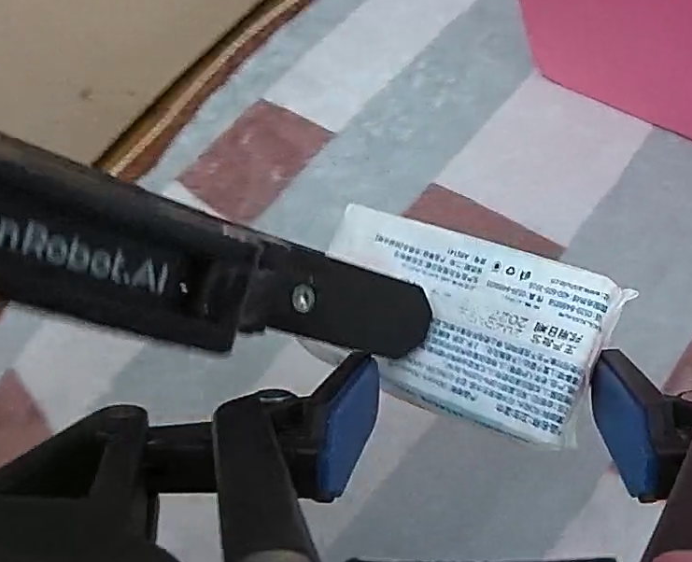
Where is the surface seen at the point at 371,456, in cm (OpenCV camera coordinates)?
(0.8, 6.6, 25.5)

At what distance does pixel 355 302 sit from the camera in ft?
0.443

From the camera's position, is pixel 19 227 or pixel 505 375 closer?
pixel 19 227

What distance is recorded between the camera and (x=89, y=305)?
93mm

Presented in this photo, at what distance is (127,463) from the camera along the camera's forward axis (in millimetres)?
81

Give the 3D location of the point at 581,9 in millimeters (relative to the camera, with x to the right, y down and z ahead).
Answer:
(93, -110, 254)

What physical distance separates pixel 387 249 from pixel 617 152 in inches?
6.54

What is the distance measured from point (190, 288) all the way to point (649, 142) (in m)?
0.242

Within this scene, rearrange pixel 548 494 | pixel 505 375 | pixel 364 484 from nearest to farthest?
pixel 505 375 → pixel 548 494 → pixel 364 484

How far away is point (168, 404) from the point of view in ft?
0.979

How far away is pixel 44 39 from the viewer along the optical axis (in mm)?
346

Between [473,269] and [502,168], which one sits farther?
[502,168]

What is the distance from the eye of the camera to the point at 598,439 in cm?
22.7

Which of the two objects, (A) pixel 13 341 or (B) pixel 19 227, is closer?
(B) pixel 19 227

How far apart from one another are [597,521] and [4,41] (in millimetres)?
360

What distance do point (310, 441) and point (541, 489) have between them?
0.157 meters

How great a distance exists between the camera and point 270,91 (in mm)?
383

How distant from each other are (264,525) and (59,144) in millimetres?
371

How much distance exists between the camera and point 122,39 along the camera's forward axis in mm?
381

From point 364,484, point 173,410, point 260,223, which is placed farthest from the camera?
point 260,223

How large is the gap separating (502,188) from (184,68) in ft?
0.773

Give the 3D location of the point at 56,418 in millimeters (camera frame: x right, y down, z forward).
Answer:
(-144, 69, 317)

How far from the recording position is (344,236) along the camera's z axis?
179 millimetres
